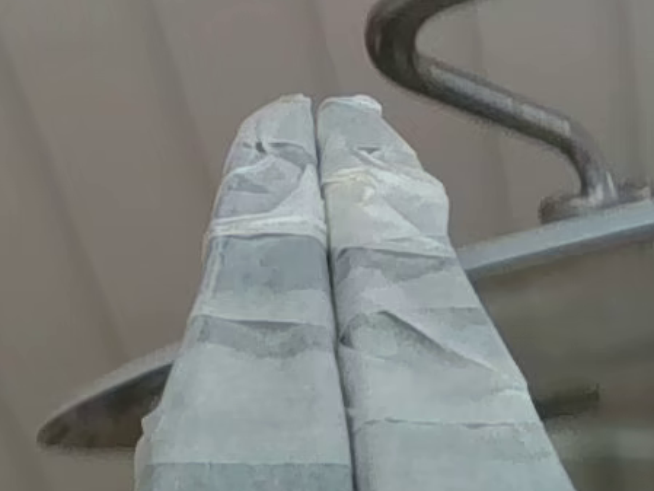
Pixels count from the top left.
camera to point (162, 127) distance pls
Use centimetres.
~44.9 cm.
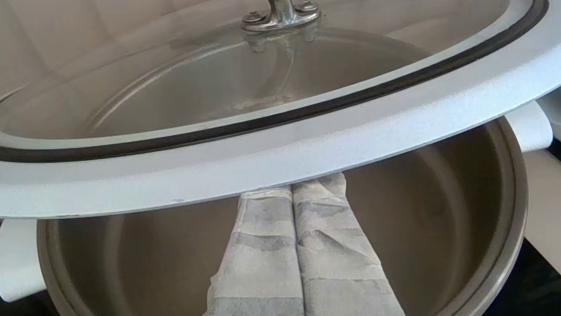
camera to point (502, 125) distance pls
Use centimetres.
~28.5 cm.
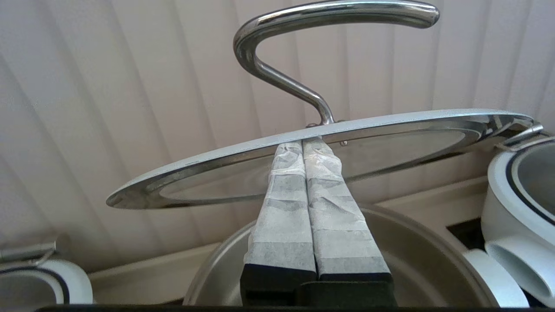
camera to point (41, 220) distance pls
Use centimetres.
~44.5 cm.
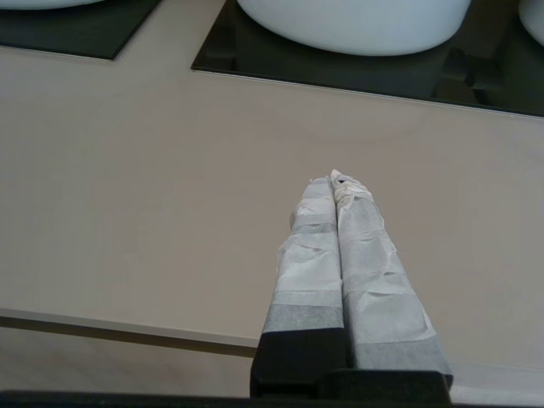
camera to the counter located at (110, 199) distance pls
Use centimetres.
~29.9 cm.
